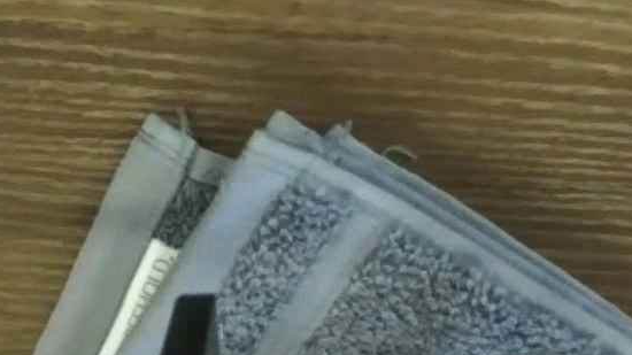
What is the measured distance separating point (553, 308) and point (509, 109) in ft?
0.178

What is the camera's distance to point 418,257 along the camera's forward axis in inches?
8.69

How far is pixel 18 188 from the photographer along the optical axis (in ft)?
0.736

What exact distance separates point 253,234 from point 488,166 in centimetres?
6.3

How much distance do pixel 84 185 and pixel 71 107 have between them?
0.021 m

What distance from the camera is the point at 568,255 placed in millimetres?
223

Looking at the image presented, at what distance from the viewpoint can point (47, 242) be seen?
0.747 ft

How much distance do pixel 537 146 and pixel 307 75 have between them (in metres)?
0.061

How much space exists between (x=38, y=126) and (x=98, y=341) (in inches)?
2.39

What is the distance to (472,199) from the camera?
0.221m

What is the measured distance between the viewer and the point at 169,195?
22.2cm

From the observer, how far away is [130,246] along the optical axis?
0.741ft

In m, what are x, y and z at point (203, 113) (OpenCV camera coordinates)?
(-0.029, -0.016, 0.218)

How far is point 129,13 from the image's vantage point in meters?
0.213

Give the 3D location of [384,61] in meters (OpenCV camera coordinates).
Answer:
(0.017, -0.029, 0.213)

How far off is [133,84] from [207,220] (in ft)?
0.129

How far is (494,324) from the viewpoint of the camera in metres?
0.224

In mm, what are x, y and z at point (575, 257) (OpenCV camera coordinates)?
(69, 21, 223)
